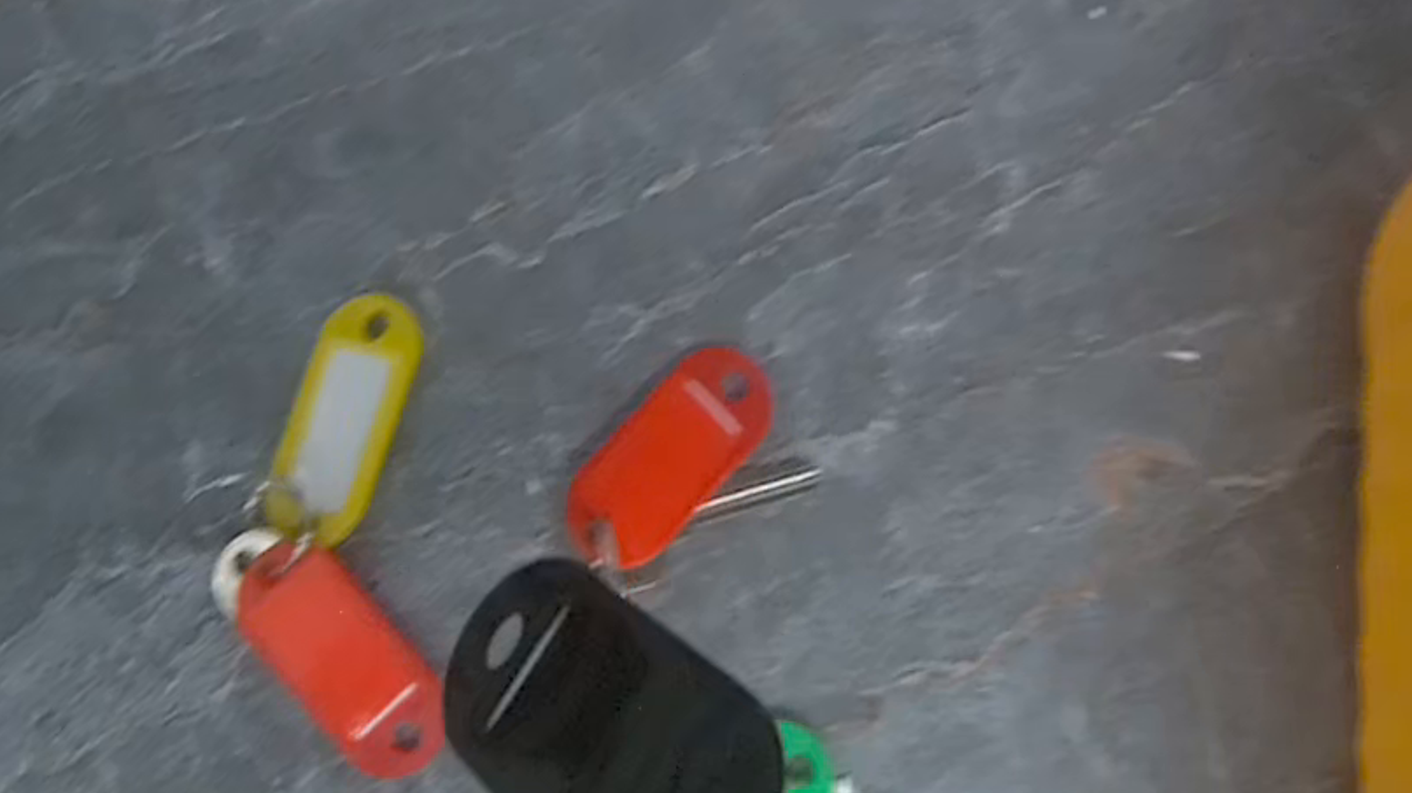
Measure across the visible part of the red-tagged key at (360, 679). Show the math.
Real span ≈ 5.4 cm
Edges: (239, 540), (430, 759)
Apparent span = √((430 - 239)² + (759 - 540)²) = 291 px
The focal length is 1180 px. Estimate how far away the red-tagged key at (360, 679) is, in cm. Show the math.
Distance from the camera = focal length · real span / apparent span = 1180 · 5.4 / 291 = 21.9 cm
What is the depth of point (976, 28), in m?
0.256
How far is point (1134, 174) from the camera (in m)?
0.251
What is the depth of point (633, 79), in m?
0.252
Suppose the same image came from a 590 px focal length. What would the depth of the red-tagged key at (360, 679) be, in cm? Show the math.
Distance from the camera = focal length · real span / apparent span = 590 · 5.4 / 291 = 10.9 cm
